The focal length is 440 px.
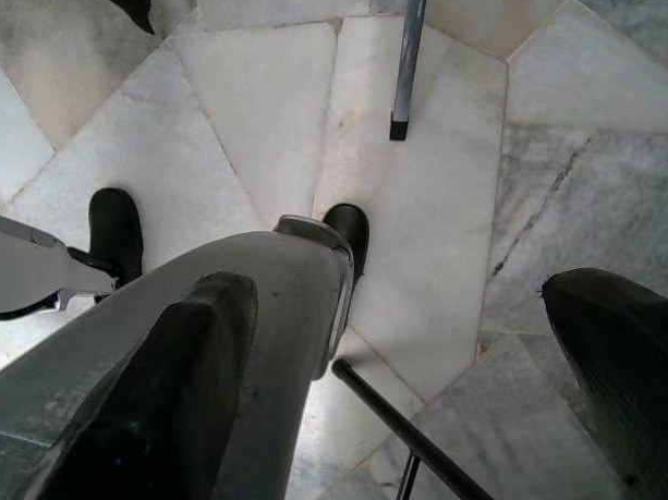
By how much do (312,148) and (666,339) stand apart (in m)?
0.574

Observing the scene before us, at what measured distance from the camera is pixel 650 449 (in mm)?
69

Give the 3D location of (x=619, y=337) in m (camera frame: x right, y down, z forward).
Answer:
(0.047, 0.014, 0.072)

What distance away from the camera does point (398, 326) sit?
2.070 feet

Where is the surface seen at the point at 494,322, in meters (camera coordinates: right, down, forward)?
(0.227, 0.103, 0.621)

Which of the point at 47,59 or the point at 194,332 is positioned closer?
the point at 194,332

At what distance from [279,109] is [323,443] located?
0.488m

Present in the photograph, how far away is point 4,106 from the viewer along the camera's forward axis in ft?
2.100

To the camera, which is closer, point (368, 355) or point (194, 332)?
point (194, 332)

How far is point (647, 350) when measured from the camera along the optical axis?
66mm

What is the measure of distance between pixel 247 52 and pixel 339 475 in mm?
625

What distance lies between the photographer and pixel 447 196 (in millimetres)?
606

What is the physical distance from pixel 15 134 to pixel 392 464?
2.414 feet

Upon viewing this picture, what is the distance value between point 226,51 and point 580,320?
2.047ft

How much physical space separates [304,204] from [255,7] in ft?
0.903

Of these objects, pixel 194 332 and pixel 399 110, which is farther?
pixel 399 110

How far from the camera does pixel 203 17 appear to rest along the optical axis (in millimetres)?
599

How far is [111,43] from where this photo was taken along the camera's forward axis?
24.10 inches

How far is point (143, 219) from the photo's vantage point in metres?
0.644

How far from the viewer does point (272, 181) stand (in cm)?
62.1

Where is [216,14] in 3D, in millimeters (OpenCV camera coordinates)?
(-161, -323, 597)
